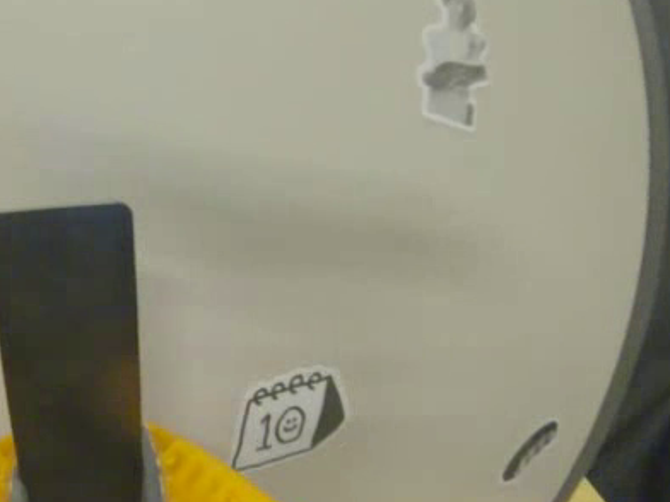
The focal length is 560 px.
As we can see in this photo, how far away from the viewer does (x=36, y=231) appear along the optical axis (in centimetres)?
10.2

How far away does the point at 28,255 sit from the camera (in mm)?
101

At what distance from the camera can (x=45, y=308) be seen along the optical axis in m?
0.10

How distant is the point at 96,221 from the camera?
109 mm
